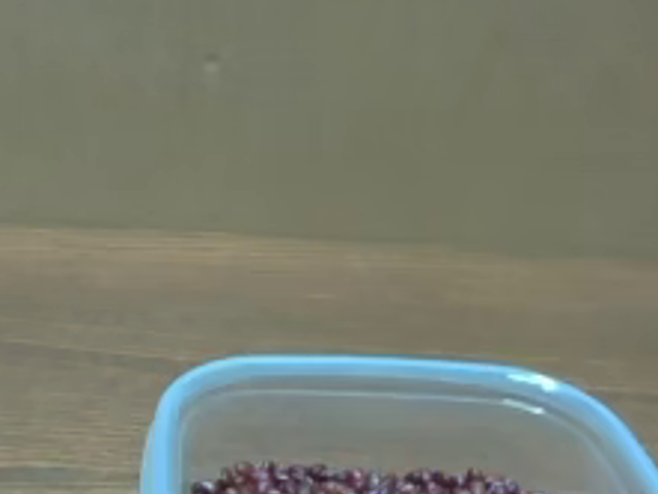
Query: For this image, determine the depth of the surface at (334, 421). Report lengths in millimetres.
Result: 358 millimetres
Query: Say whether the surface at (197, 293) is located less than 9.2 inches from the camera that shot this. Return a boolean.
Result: false
